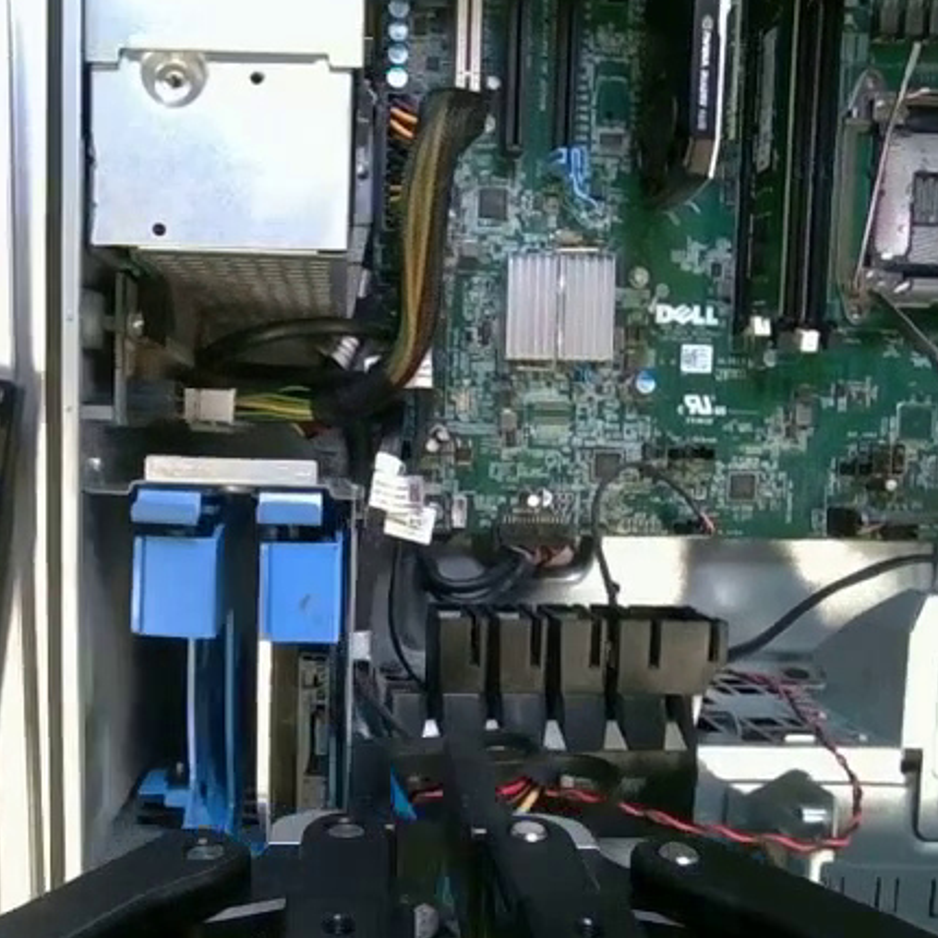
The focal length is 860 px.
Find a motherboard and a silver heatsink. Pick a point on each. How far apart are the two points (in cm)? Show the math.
Motherboard: at (751, 188), depth ≈ 34.8 cm
Silver heatsink: at (561, 295), depth ≈ 34.8 cm
Gap across the image ≈ 9.0 cm
Depth gap = 34.8 − 34.8 = 0.0 cm
Distance = √(gap across the image² + depth gap²) = √(9.0² + 0.0²) = 9.0 cm
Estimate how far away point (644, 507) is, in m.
0.365
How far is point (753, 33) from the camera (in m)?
0.343
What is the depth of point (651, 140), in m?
0.321
